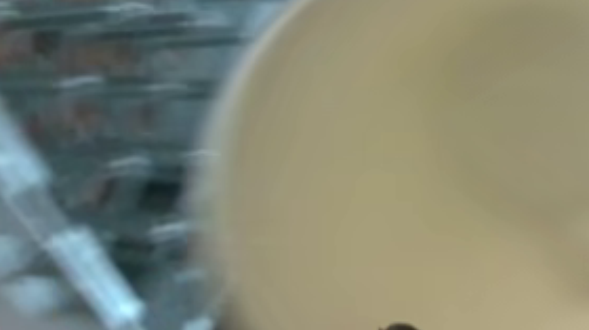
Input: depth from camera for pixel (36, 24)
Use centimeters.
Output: 36.9 cm
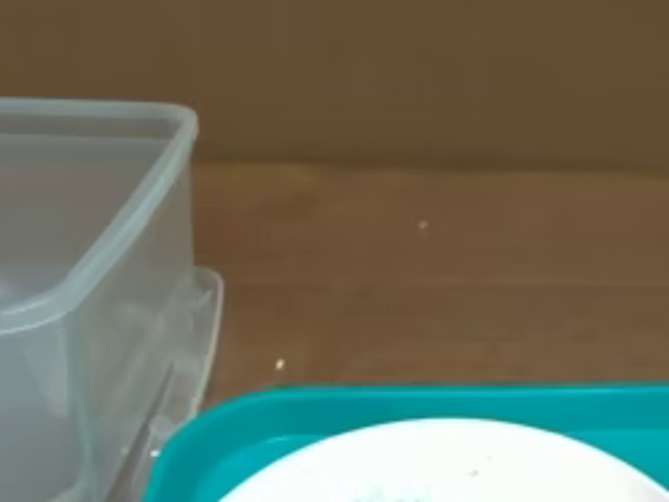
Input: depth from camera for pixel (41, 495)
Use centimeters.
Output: 31.6 cm
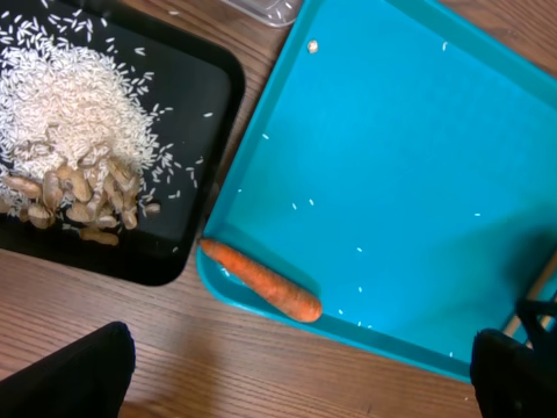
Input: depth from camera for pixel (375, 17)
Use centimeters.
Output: 30.1 cm
